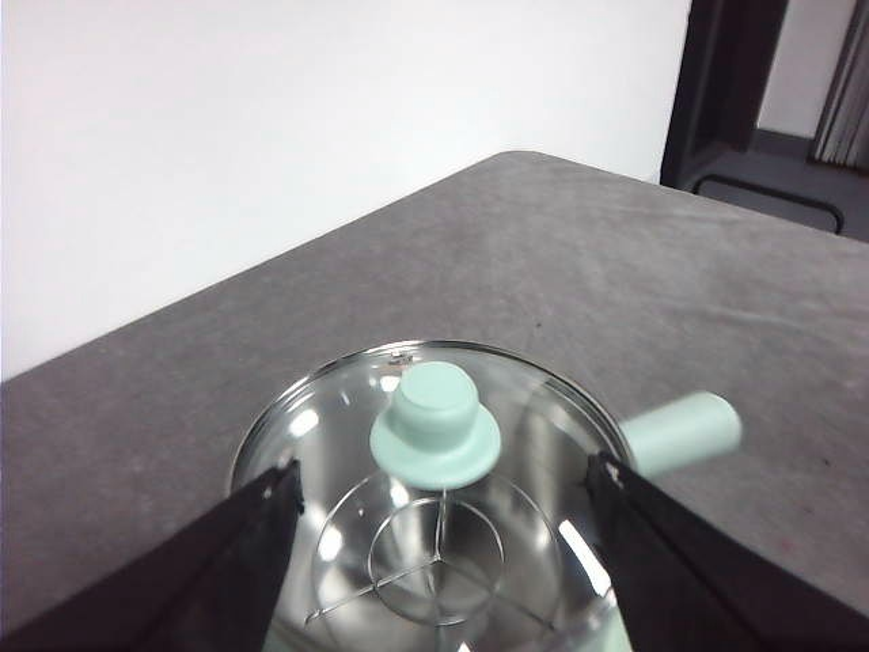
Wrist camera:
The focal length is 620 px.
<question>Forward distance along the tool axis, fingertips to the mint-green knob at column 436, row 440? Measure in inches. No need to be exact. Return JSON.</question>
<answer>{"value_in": 3}</answer>
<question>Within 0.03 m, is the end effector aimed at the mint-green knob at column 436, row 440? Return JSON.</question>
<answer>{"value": false}</answer>
